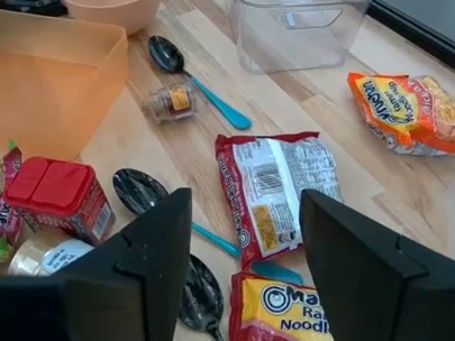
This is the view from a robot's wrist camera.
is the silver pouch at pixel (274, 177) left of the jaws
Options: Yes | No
No
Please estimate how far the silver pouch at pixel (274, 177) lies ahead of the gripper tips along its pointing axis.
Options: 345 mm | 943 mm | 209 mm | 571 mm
209 mm
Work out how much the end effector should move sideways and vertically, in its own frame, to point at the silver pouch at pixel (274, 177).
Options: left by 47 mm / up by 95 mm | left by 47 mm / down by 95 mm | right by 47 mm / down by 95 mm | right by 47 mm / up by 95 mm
right by 47 mm / down by 95 mm
